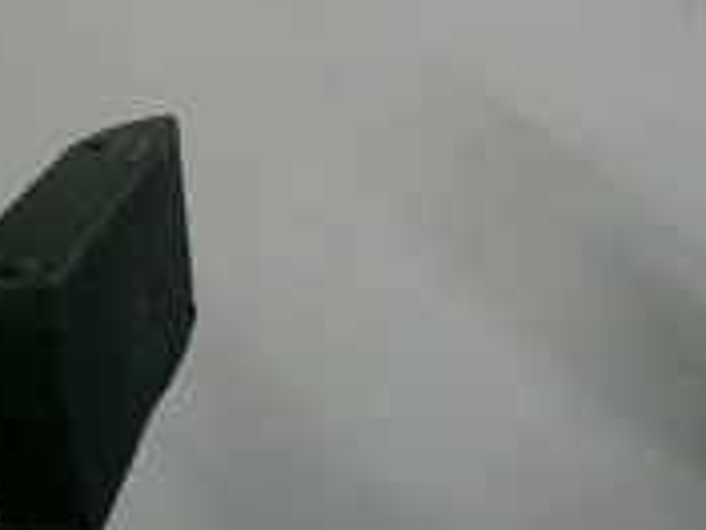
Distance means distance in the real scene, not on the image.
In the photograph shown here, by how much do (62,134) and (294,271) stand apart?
7.0 centimetres

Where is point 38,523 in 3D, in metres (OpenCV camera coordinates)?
(-0.027, 0.022, 0.078)

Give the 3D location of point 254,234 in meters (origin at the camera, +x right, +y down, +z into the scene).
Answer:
(-0.018, -0.006, 0.168)

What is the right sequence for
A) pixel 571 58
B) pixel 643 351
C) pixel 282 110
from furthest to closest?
pixel 282 110, pixel 571 58, pixel 643 351

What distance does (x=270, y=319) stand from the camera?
0.161 metres

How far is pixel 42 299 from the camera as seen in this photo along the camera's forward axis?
7.0 cm

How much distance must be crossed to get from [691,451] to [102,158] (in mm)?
91

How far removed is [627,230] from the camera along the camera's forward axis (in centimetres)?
14.0

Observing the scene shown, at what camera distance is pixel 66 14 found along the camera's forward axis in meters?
0.209

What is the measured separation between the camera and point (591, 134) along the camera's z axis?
0.485 ft

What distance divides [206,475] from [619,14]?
110mm

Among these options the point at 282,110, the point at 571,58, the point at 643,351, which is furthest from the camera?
the point at 282,110

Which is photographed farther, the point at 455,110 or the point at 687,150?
the point at 455,110

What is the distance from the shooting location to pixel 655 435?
12.8 centimetres

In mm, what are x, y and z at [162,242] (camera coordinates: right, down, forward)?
(-20, -3, 96)

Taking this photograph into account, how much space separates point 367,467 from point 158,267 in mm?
64

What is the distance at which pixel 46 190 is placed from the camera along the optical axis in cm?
8.6

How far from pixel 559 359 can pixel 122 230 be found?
0.079 meters

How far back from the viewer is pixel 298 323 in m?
0.158

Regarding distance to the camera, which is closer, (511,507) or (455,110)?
(511,507)

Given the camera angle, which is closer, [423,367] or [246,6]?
[423,367]

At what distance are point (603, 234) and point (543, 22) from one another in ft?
0.147

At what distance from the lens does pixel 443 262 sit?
151mm
